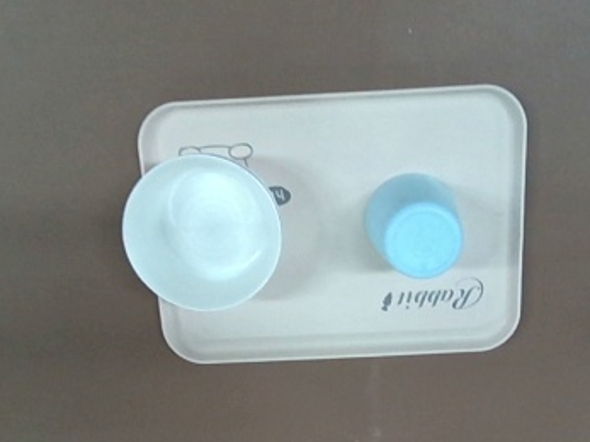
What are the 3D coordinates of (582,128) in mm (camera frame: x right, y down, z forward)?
(229, -73, 527)

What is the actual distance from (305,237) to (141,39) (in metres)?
0.20

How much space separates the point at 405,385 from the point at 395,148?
20.8cm

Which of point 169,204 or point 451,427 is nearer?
point 169,204

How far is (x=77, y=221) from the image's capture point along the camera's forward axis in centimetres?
56.1

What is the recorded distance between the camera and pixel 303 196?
1.795 feet

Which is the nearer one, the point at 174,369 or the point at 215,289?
the point at 215,289

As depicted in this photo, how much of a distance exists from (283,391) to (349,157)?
216mm

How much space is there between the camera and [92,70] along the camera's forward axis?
0.54 m

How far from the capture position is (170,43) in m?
0.53

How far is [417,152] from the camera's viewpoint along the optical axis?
21.11 inches

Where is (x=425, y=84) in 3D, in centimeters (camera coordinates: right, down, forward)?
(10.3, -10.6, 52.7)

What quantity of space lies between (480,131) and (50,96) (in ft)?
1.13

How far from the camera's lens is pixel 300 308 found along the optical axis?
0.56m

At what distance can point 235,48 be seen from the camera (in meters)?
0.53

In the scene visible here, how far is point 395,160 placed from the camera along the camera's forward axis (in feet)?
1.77

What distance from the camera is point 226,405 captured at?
0.59 metres

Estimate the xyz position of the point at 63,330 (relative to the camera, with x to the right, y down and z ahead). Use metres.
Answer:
(-0.204, 0.098, 0.580)

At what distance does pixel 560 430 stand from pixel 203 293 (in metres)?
0.34

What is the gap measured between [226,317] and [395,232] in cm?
19.0

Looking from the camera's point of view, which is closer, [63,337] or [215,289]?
[215,289]
